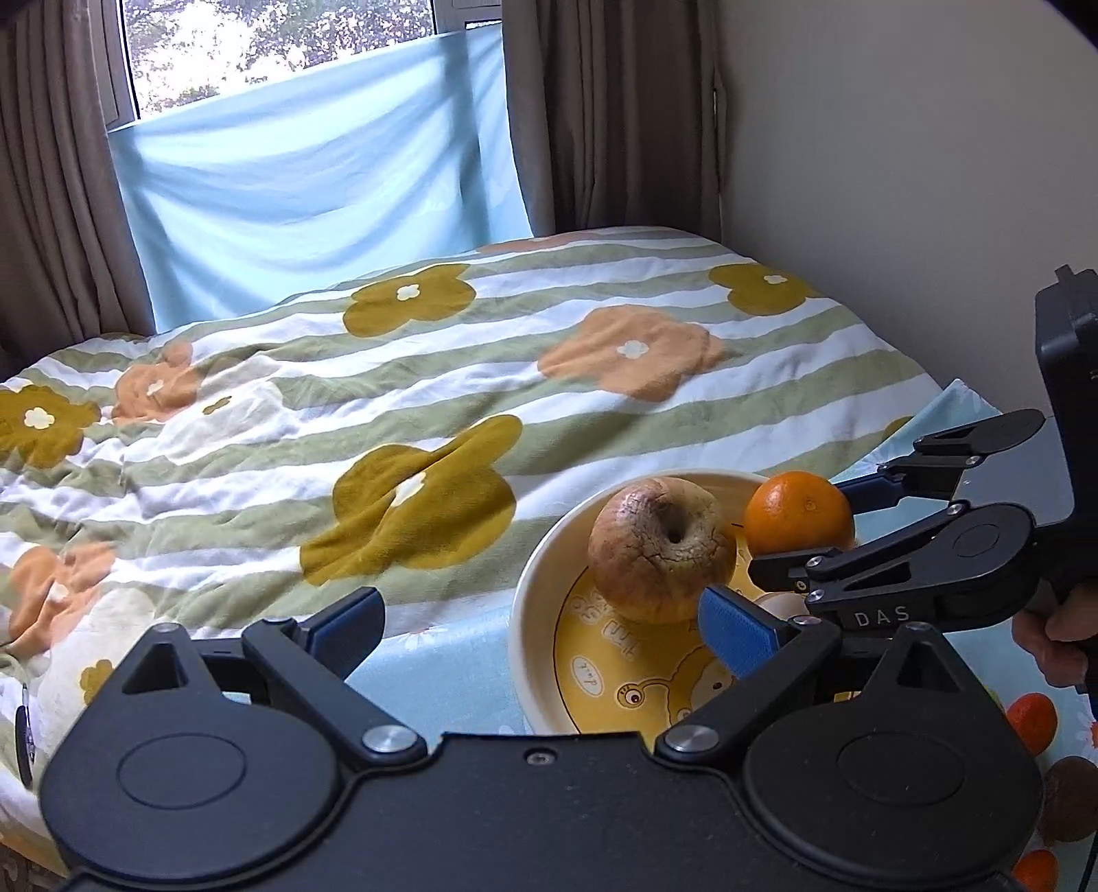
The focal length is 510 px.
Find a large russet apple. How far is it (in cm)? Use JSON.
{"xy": [661, 540], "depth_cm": 22.2}
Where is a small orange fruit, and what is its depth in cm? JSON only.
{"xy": [798, 509], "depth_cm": 21.6}
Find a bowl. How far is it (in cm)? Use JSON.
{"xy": [589, 670], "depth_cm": 23.8}
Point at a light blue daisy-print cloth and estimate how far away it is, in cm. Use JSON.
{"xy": [440, 676], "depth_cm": 24.9}
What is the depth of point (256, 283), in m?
1.211
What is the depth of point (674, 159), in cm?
120.1
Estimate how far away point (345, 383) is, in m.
0.776
